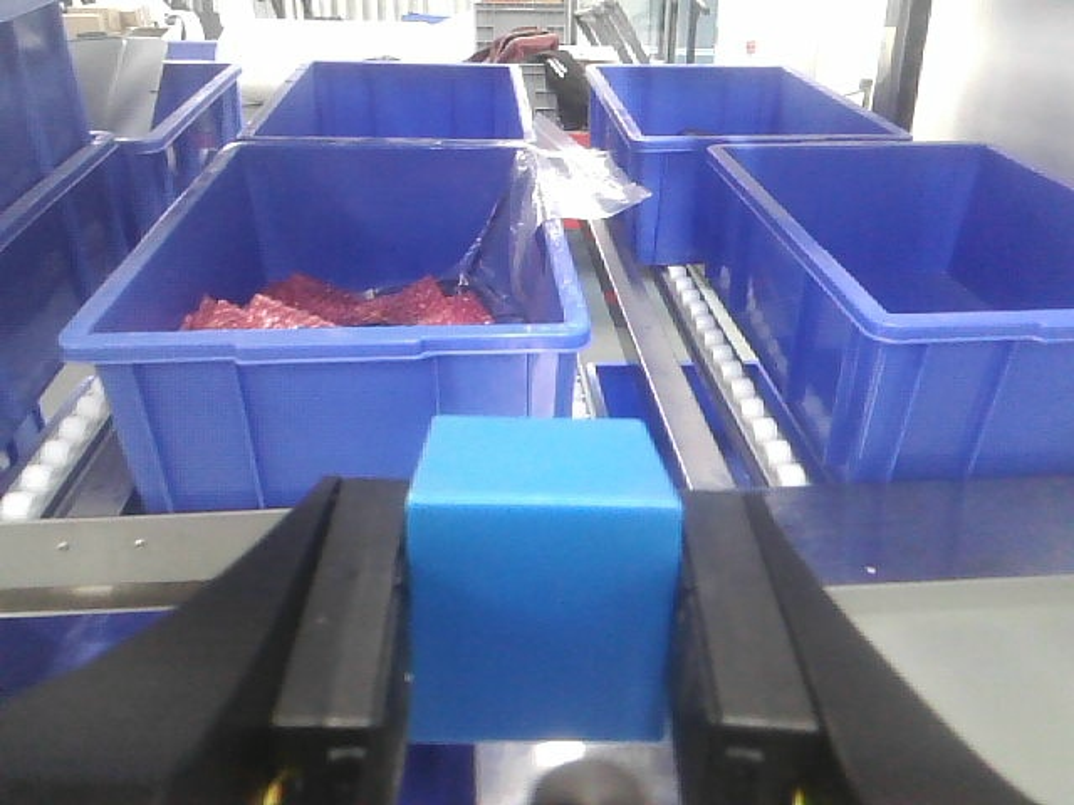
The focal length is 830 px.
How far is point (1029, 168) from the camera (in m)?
0.90
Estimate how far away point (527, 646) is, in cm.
10.8
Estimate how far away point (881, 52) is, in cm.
122.6
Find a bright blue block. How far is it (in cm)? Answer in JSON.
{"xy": [544, 579], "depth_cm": 10.4}
